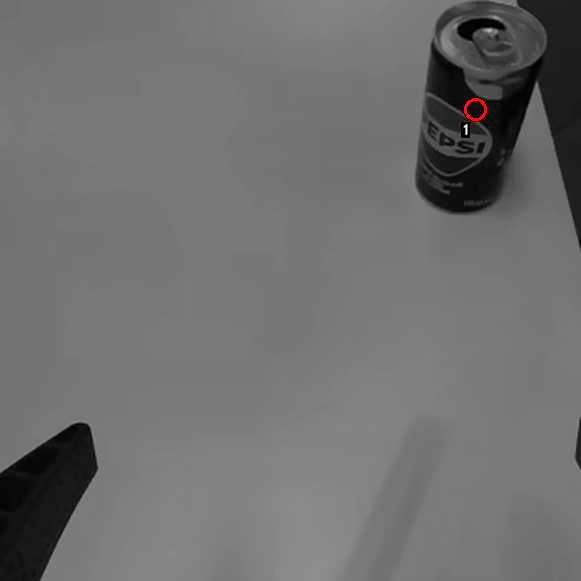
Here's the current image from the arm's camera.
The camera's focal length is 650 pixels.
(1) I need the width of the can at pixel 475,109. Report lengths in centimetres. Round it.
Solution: 5 cm
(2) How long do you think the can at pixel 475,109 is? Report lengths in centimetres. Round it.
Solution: 11 cm
